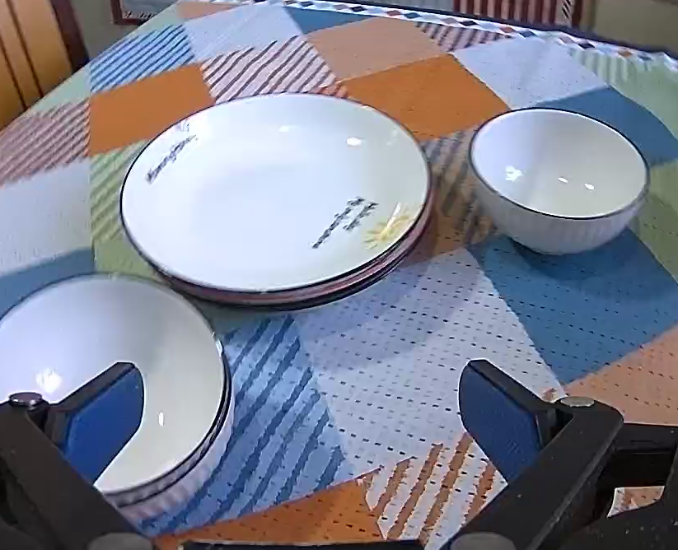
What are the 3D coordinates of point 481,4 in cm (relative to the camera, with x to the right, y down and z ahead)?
(34.0, -62.2, 130.8)

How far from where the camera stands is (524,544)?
58 mm

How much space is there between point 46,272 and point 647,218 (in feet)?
1.466

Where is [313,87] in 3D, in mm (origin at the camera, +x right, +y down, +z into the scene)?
(-23, -178, 566)

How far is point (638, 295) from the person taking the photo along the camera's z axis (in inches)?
14.49

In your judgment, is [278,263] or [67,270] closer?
[278,263]

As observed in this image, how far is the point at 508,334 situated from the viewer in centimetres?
35.7

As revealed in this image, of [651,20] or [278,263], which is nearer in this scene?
[278,263]

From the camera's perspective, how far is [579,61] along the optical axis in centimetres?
57.9

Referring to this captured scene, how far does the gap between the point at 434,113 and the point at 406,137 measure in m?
0.123

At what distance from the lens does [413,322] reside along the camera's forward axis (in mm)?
370

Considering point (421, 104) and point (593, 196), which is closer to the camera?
point (593, 196)

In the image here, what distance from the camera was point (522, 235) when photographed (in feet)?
1.194

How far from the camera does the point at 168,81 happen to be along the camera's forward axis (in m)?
0.601

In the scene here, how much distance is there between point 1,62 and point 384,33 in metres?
0.519

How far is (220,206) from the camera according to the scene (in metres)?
0.423

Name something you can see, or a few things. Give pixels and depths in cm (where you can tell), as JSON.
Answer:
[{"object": "small dishes", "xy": [89, 321]}, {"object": "lone bowl", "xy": [559, 177], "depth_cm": 40.7}]

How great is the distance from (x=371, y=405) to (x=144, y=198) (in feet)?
0.668
